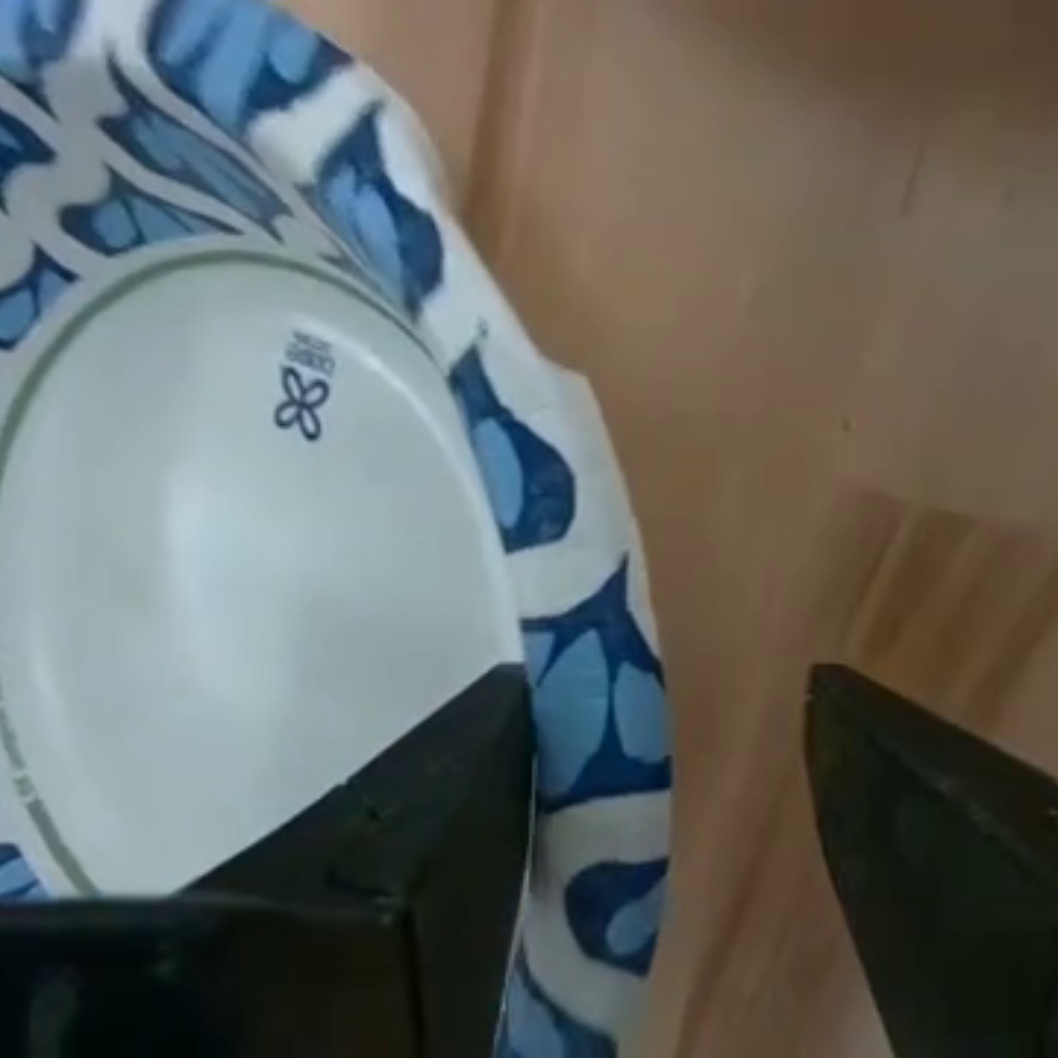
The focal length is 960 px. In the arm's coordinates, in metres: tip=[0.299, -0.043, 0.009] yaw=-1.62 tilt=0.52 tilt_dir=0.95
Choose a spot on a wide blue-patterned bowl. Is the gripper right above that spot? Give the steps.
Wide blue-patterned bowl: at (77, 145)
Where the gripper would land: (672, 705)
Offset right in the image ≈ -0.084 m
Offset up in the image ≈ 0.072 m
Image right, in the arm's axes = (cos(yaw), sin(yaw)) = (cos(-1.62), sin(-1.62)) = (-0.049, -0.999)
Image up, in the arm's axes = (-sin(yaw), cos(yaw)) = (0.999, -0.049)
Move = offset right × image right + offset up × image up = -0.084 × (-0.049, -0.999) + 0.072 × (0.999, -0.049) = (0.076, 0.080) m
Target = tip + move = (0.299, -0.043) + (0.076, 0.080) = (0.375, 0.037) m
Length of the move = √(0.076² + 0.080²) = 0.110 m
Lined up (within 0.02 m)? 0.110 ≥ 0.02, so no
